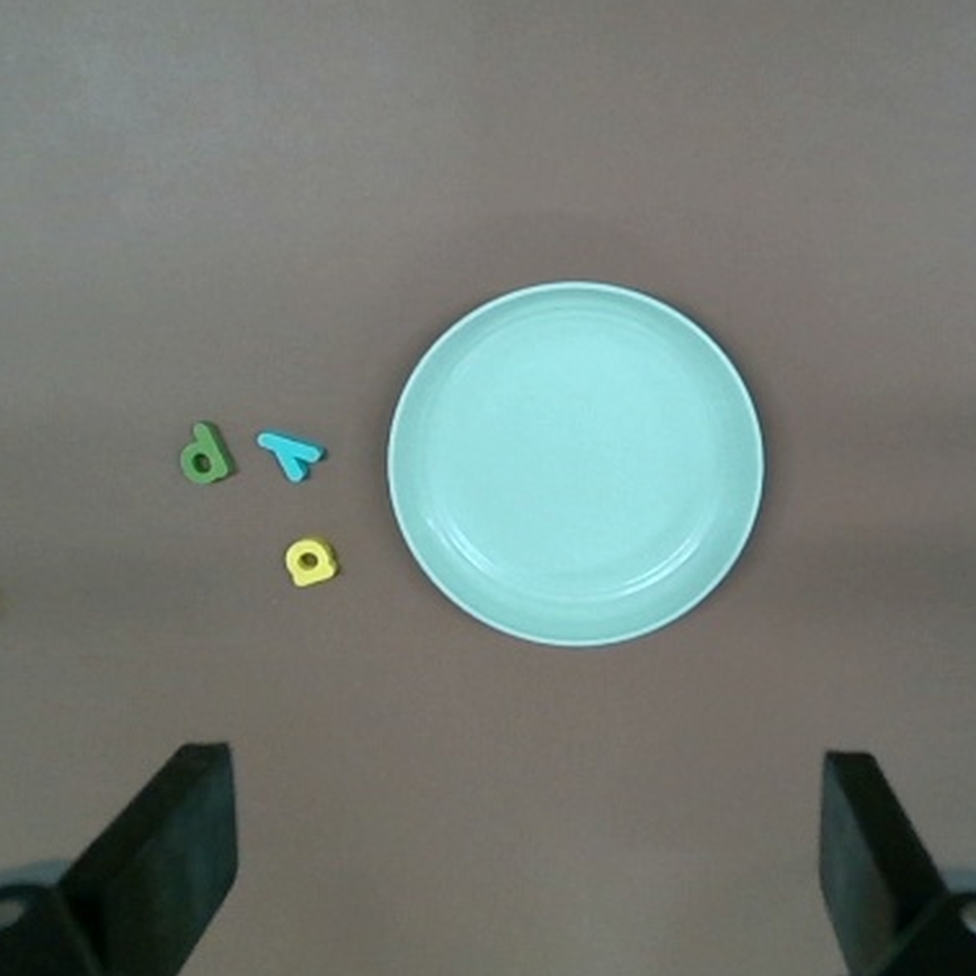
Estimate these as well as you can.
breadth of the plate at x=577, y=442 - 199 millimeters
